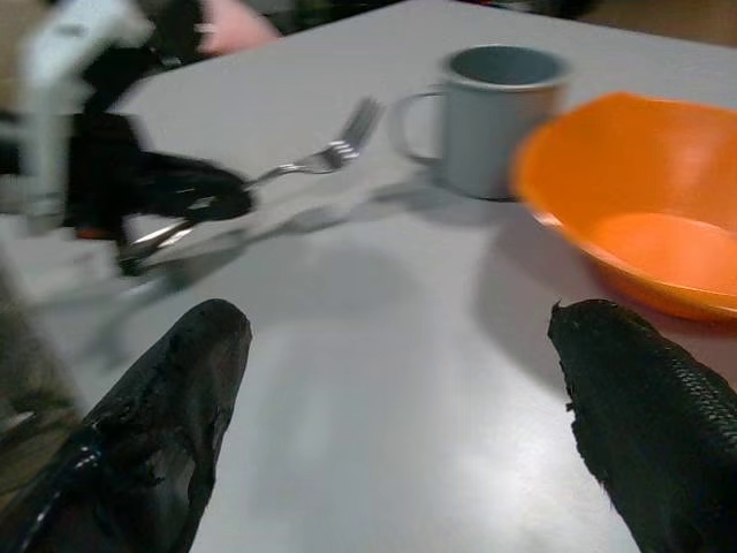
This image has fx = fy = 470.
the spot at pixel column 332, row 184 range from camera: 35.2 centimeters
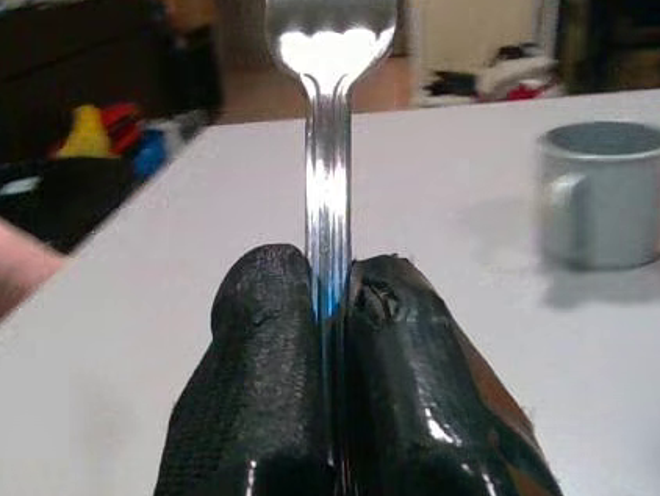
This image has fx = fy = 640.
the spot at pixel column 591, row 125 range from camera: 47.1 centimeters
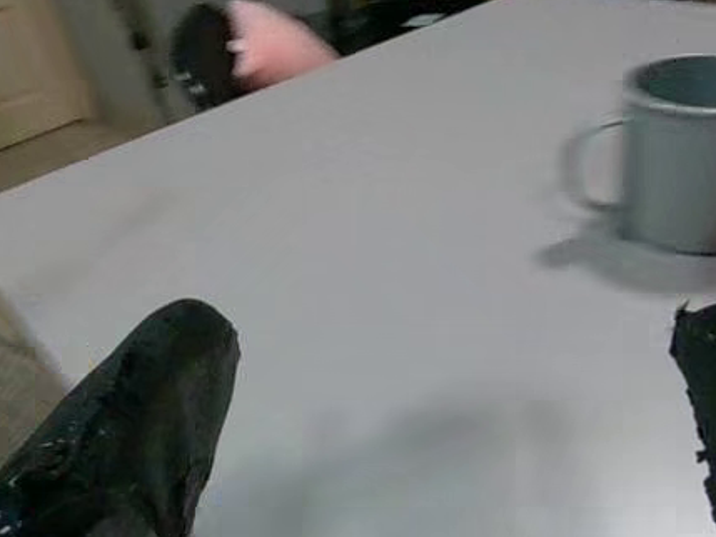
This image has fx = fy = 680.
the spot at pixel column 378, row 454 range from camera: 26.7 centimeters
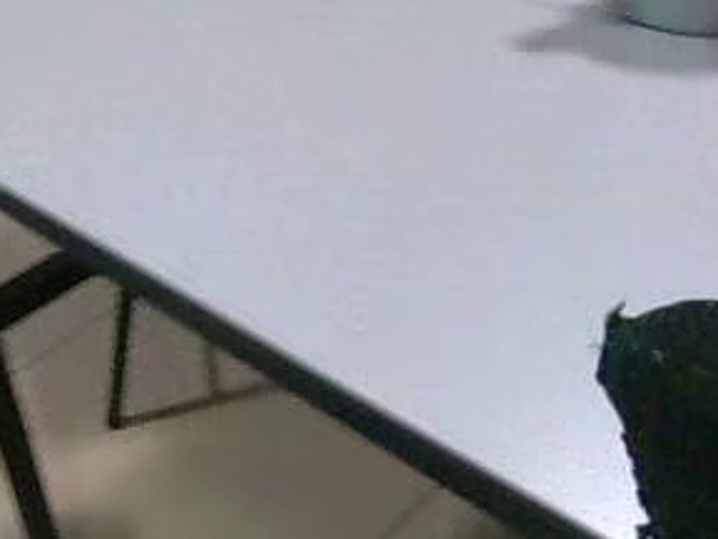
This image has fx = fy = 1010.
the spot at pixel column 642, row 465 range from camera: 9.8 centimeters
